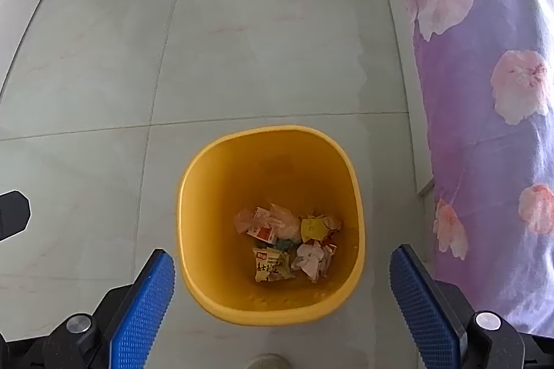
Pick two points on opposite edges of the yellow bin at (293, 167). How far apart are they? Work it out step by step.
Actual size ≈ 22.5 cm
Edge pixels: (263, 128), (278, 325)
Apparent size = √((278 − 263)² + (325 − 128)²) = 198 px
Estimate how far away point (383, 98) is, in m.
0.809
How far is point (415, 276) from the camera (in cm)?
9.8
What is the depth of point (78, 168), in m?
0.879
